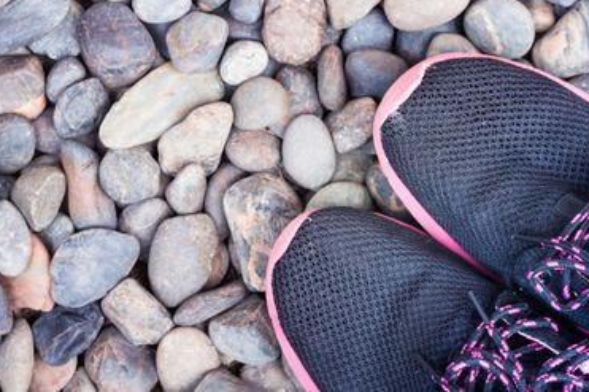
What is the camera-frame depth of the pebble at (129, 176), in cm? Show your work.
Edge pixels: (98, 176), (161, 176)
True span across the view ~ 2.9 cm
Span in the image = 161 - 98 = 63 px
Focal length ~ 950 px
Distance from the camera = focal length * true span / span in the image = 950 * 2.9 / 63 = 43.7 cm
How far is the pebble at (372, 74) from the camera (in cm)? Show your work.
Edge pixels: (344, 67), (407, 67)
True span across the view ~ 2.9 cm
Span in the image = 407 - 344 = 63 px
Distance from the camera = focal length * true span / span in the image = 950 * 2.9 / 63 = 43.7 cm
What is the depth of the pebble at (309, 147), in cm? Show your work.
Edge pixels: (309, 114), (309, 190)
True span across the view ~ 3.5 cm
Span in the image = 190 - 114 = 76 px
Distance from the camera = focal length * true span / span in the image = 950 * 3.5 / 76 = 43.8 cm
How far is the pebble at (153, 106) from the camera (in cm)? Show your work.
Edge pixels: (102, 144), (217, 72)
True span across the view ~ 6.3 cm
Span in the image = sqrt((217 - 102)**2 + (144 - 72)**2) = 136 px
Distance from the camera = focal length * true span / span in the image = 950 * 6.3 / 136 = 44.0 cm
